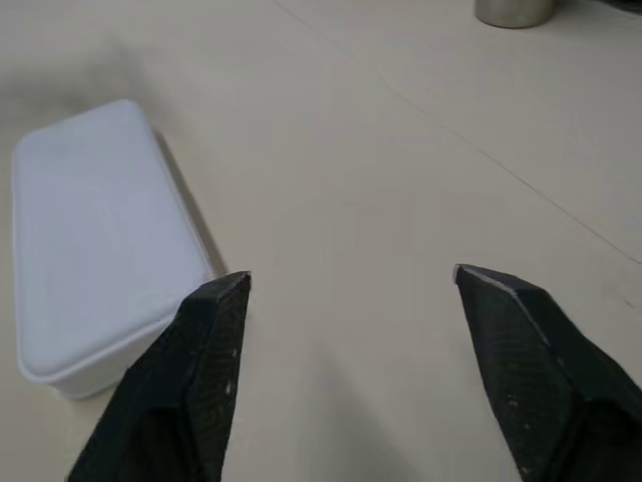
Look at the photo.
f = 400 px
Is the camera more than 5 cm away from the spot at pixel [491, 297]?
Yes.

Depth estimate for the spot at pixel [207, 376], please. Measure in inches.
Estimated at 2.6 in.

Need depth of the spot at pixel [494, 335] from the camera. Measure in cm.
About 8.1 cm.

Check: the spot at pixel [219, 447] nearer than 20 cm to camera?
Yes.

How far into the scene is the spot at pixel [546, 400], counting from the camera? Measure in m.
The spot at pixel [546, 400] sits about 0.064 m away.

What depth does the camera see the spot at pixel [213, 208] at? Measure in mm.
It's 272 mm away.

